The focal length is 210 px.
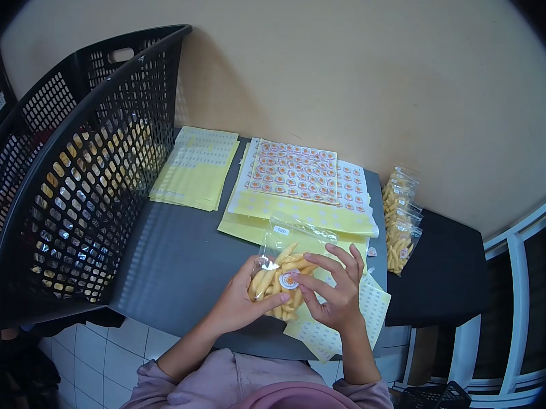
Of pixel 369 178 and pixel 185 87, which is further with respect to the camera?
pixel 369 178

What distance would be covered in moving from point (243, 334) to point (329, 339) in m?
0.172

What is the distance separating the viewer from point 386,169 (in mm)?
569

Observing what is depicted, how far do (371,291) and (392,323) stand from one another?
887mm

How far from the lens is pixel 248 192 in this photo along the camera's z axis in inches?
18.03

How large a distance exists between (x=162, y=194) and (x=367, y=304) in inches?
20.31

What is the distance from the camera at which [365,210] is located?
48.9 centimetres

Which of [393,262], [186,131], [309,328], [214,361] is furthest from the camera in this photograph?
[186,131]

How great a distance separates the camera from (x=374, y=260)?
17.26 inches

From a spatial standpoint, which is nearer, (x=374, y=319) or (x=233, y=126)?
(x=374, y=319)

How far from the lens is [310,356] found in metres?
0.318

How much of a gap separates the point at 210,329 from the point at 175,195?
1.004 ft

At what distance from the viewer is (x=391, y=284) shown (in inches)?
30.03

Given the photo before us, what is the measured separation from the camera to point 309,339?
33.7 cm

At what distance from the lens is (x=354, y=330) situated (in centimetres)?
24.5

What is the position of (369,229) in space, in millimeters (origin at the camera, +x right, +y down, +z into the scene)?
(212, 52, 424)

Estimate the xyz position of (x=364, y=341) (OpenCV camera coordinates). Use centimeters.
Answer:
(14.8, 21.7, 25.9)

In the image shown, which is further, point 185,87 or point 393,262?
point 393,262

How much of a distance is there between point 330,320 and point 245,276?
12.8cm

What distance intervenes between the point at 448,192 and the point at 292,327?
65.3 cm

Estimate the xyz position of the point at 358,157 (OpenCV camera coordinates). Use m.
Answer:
(0.247, -0.137, 0.563)

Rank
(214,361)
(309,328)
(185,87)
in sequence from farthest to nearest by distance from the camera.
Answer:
(185,87) > (309,328) > (214,361)

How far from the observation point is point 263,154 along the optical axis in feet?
1.721
